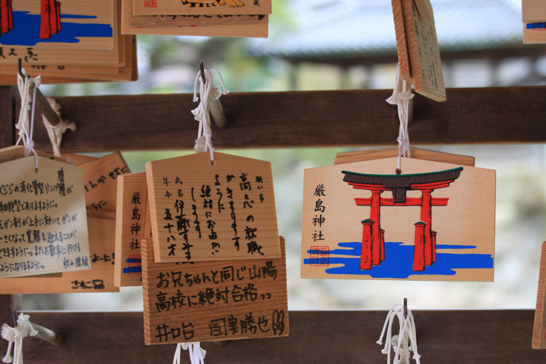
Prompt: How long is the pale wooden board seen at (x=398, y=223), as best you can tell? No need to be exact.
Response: The overall length of the pale wooden board seen at (x=398, y=223) works out to 5 inches.

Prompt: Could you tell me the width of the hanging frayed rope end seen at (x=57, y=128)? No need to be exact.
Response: A gripper closing on the hanging frayed rope end seen at (x=57, y=128) needs an opening of about 1 inch.

